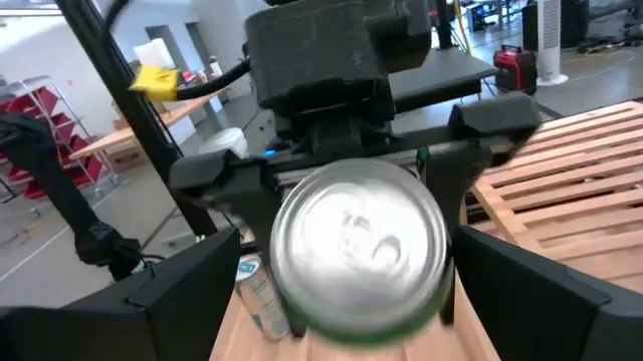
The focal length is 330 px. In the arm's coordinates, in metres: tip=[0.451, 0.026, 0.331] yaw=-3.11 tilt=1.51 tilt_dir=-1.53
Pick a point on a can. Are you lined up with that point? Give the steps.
Can: pixel (363, 250)
Spot straight below the gripper: (349, 237)
Error right in the image ≈ 0.005 m
Error up in the image ≈ -0.011 m
Image right, in the arm's axes = (cos(yaw), sin(yaw)) = (cos(-3.11), sin(-3.11)) = (-1.000, -0.032)
Image up, in the arm's axes = (-sin(yaw), cos(yaw)) = (0.032, -1.000)
Move = error right * image right + error up * image up = 0.005 * (-1.000, -0.032) + (-0.011) * (0.032, -1.000) = (-0.005, 0.011) m
Target = tip + move = (0.451, 0.026) + (-0.005, 0.011) = (0.446, 0.037) m
Distance to move = sqrt((-0.005)^2 + 0.011^2) = 0.012 m
Lined up (within 0.02 m)? 0.012 < 0.02, so yes
